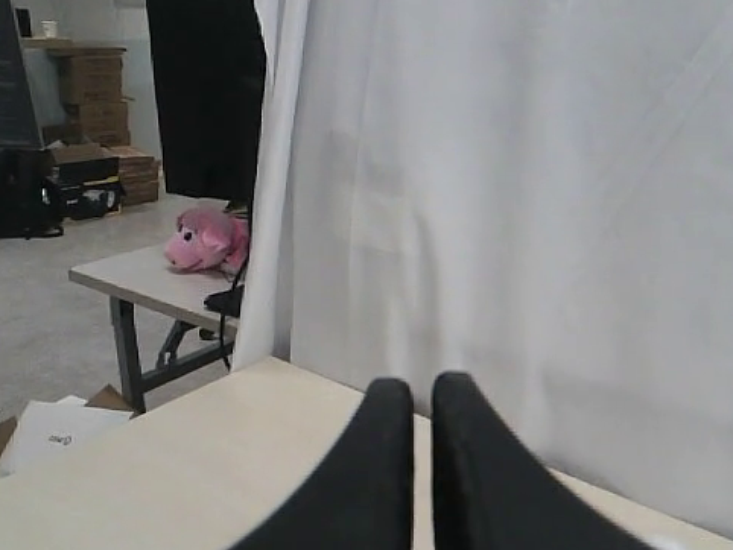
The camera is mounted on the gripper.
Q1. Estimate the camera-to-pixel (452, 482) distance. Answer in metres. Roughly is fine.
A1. 0.09 m

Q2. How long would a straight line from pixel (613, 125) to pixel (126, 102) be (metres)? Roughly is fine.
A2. 4.39 m

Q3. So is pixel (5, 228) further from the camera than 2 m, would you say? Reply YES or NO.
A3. YES

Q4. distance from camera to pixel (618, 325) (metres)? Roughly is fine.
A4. 0.80 m

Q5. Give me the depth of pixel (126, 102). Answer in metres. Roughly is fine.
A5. 4.67 m

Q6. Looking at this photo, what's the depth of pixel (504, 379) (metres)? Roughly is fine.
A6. 0.91 m

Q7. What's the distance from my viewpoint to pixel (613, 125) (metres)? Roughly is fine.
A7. 0.75 m

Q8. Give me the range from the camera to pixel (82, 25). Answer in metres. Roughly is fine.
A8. 4.47 m

